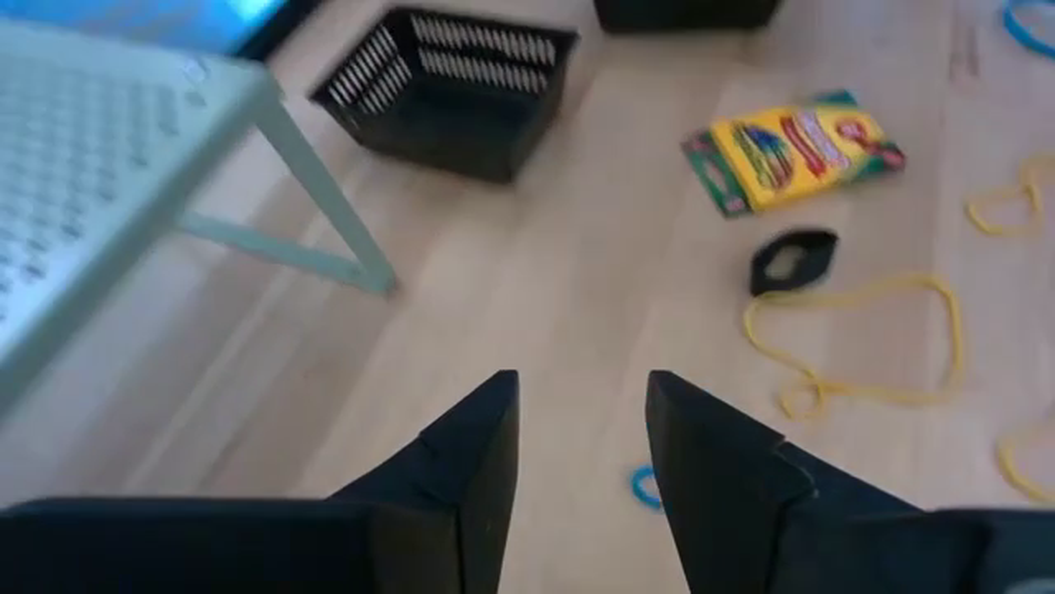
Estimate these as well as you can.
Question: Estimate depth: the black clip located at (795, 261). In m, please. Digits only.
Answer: 0.29

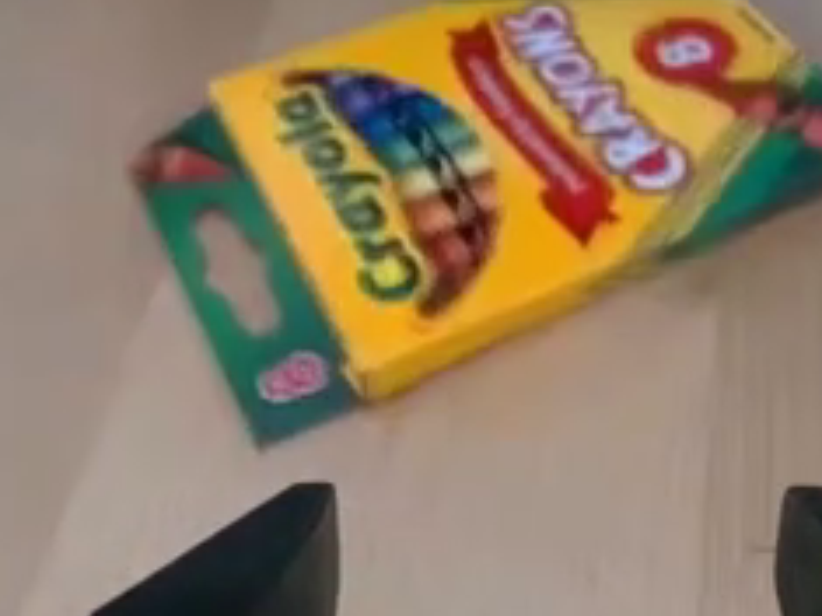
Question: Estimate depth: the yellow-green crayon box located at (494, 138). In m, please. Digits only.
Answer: 0.19

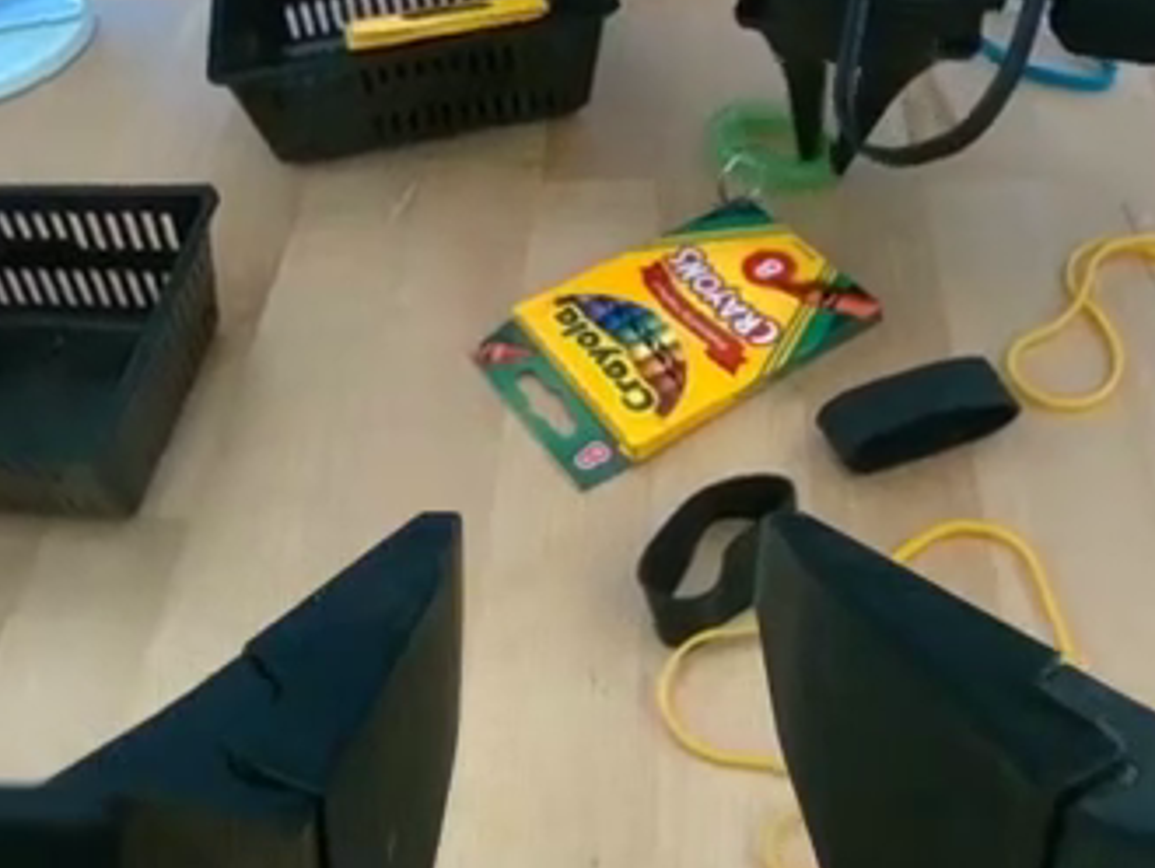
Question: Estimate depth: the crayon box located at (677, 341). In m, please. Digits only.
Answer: 0.36

